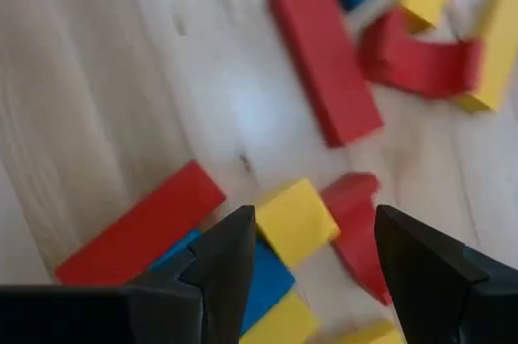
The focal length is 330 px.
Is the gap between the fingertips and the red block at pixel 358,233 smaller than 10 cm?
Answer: Yes
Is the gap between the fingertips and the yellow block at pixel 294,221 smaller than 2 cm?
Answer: No
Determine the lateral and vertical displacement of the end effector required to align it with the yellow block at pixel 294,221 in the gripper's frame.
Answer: Left by 0.6 cm, down by 2.2 cm
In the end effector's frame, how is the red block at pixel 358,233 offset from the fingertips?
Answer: Right by 2.9 cm, down by 4.1 cm, forward by 5.5 cm
